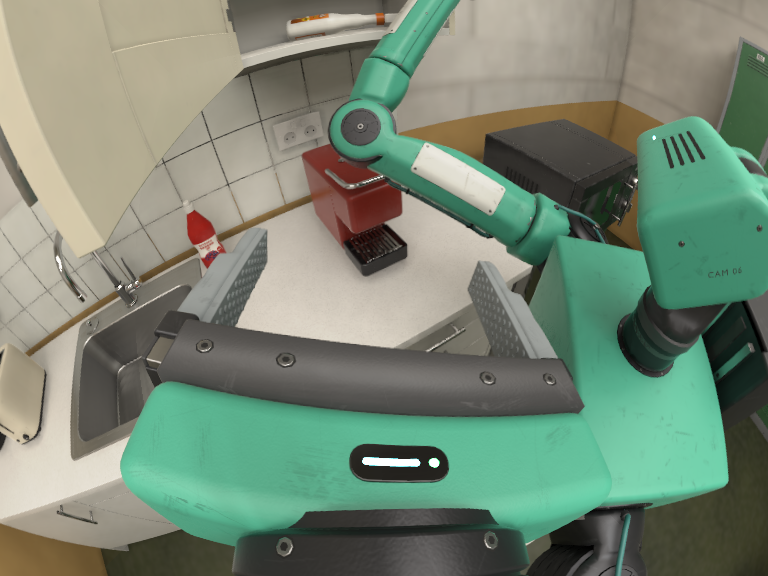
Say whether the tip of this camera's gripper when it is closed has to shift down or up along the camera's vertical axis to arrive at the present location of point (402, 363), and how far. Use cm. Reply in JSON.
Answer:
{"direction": "down", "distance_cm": 3.3}

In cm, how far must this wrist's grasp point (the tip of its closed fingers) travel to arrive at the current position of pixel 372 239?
68.7

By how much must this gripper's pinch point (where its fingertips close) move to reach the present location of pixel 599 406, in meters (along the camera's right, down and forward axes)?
(0.194, 0.118, 0.056)

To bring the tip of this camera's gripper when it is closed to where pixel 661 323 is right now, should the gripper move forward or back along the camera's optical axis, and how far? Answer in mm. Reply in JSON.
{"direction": "forward", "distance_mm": 35}

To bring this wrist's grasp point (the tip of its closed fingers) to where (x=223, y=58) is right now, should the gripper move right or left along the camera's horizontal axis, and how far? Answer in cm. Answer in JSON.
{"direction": "left", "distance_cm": 19.1}

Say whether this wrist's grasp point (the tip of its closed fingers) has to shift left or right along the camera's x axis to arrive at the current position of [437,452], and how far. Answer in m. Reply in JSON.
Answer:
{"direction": "right", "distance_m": 0.016}

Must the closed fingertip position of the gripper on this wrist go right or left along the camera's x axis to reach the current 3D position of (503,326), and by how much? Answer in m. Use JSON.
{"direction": "right", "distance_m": 0.057}

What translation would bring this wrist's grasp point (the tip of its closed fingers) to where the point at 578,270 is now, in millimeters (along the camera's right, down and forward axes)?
(234, -6, 161)

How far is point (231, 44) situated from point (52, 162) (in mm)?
429

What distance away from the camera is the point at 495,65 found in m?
1.010

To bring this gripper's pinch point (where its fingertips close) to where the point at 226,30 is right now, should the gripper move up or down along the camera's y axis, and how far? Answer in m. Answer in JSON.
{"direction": "up", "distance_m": 0.352}

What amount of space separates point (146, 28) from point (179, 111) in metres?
0.067

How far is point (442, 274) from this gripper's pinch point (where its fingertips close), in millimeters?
612

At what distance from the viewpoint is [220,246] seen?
2.697 ft

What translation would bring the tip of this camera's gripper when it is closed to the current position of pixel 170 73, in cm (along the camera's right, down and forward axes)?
(-13.8, -13.0, -1.9)

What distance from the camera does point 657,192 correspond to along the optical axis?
12.6 centimetres

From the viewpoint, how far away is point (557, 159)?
2.364 feet

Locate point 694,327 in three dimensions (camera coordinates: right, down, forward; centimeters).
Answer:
(26.5, 3.4, 17.8)

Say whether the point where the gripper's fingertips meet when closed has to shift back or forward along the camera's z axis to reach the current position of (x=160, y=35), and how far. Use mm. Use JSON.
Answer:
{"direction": "back", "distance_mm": 36}
